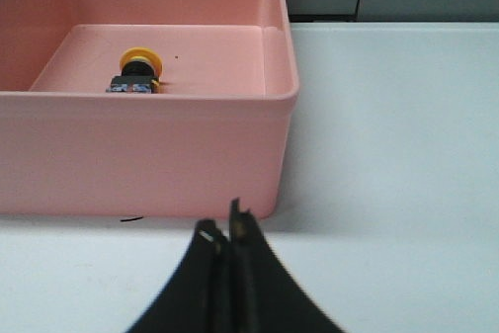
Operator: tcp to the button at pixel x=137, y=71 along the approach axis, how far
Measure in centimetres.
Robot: Estimated 30.7 centimetres.
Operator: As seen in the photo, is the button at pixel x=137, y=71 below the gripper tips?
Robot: No.
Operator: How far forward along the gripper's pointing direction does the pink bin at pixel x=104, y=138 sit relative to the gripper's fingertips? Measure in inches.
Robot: 6.2 inches in the pointing direction.
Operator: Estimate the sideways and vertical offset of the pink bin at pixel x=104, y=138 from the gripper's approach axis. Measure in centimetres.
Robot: Go 6.9 centimetres left and 3.6 centimetres down.
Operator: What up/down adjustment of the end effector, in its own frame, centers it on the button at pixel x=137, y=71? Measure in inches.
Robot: Shift 1.4 inches down.
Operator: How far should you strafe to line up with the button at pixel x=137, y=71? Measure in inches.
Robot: Around 2.9 inches left.
